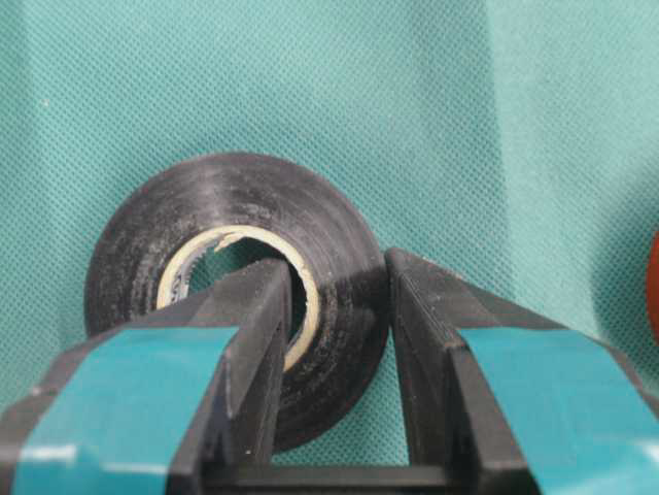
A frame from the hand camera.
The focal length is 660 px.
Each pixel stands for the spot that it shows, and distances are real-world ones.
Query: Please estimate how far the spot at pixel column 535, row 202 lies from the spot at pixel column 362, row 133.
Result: ~1.9 inches
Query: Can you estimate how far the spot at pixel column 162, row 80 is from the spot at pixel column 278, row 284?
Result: ~2.6 inches
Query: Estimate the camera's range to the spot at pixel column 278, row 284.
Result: ~5.4 inches
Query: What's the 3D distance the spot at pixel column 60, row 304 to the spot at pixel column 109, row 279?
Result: ~1.0 inches
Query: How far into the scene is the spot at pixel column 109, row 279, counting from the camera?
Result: ~5.8 inches
